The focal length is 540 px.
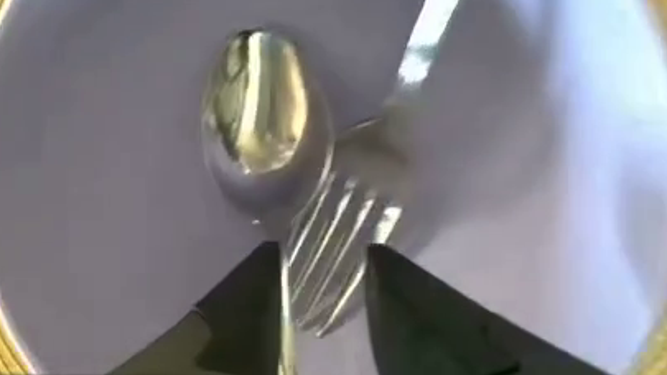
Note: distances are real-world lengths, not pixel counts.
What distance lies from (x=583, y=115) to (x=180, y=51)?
104mm

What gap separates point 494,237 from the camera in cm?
14.9

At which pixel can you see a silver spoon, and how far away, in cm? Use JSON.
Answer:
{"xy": [264, 125], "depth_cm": 14.9}

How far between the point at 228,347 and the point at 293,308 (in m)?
0.093

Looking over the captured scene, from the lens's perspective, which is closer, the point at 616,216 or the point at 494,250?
the point at 616,216

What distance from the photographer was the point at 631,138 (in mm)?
119

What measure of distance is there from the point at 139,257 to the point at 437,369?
4.04 inches

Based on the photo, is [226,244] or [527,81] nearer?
[527,81]

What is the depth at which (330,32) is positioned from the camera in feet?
0.488

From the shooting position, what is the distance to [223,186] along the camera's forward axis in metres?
0.158

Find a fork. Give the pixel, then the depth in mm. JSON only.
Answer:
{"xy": [412, 60], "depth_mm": 148}

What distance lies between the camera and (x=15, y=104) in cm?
12.2

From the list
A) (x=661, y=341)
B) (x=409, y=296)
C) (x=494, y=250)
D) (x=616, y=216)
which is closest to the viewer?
(x=409, y=296)

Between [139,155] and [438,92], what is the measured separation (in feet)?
0.282

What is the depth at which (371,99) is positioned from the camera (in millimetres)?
155

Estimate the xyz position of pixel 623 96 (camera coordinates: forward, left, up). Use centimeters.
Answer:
(11.7, -6.0, 1.9)

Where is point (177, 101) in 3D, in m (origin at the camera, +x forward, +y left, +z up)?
(0.151, 0.046, 0.025)

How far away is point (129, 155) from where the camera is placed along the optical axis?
0.146 metres

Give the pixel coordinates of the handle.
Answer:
(282,356)

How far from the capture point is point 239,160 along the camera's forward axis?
15.3cm
